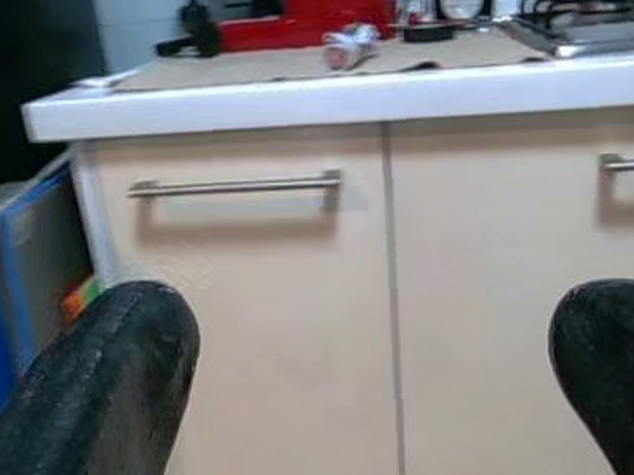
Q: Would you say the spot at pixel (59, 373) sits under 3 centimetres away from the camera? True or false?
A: false
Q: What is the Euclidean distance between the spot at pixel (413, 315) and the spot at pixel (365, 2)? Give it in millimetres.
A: About 464 millimetres, straight-line.
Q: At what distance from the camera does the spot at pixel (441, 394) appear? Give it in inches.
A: About 28.0 inches from the camera.
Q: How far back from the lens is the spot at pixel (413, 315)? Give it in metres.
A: 0.685 metres.
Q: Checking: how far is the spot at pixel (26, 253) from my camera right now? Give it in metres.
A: It's about 0.637 metres away.
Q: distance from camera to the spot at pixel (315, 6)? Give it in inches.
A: The camera is 36.6 inches from the spot at pixel (315, 6).
